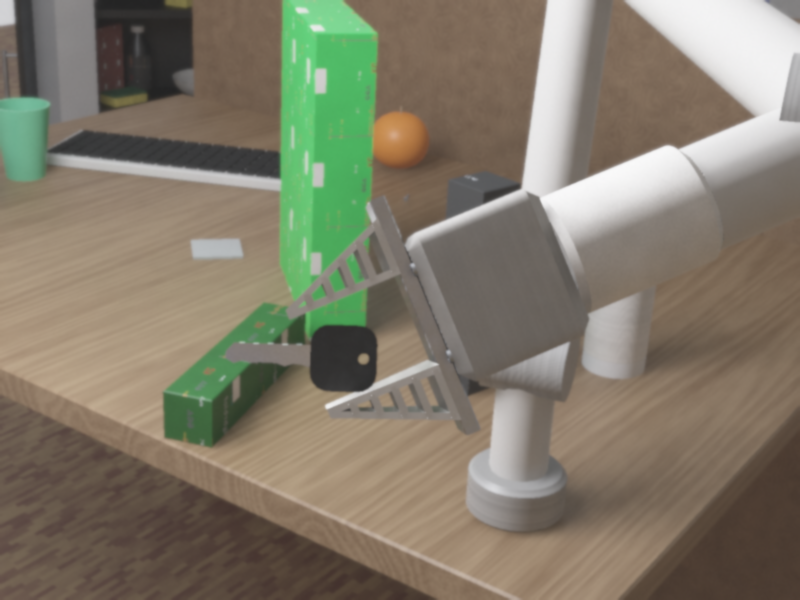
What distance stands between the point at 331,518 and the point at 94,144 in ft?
3.023

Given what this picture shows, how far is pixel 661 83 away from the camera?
1552mm

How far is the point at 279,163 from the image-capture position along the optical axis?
1.613m

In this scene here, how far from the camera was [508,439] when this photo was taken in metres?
0.863

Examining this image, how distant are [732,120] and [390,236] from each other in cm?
115.7

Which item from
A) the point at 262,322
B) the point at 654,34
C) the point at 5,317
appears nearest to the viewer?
the point at 262,322

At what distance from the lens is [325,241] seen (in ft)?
3.663

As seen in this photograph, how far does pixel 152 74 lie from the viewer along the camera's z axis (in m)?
3.164

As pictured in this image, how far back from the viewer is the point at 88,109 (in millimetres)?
2823

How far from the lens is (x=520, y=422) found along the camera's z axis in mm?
854

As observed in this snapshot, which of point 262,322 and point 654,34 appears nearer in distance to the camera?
point 262,322

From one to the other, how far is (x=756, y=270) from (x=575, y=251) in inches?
39.37

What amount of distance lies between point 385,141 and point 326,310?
541 mm

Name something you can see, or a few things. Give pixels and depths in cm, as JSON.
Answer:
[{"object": "key", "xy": [322, 357], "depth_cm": 45.6}, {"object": "cup", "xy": [24, 137], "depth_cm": 151.9}]

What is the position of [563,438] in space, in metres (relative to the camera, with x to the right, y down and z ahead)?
(0.133, 0.113, 1.005)

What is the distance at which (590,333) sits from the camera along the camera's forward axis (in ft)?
3.655

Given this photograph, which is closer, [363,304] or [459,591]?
[459,591]

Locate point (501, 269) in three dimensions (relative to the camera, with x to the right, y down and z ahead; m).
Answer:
(0.036, -0.011, 0.444)
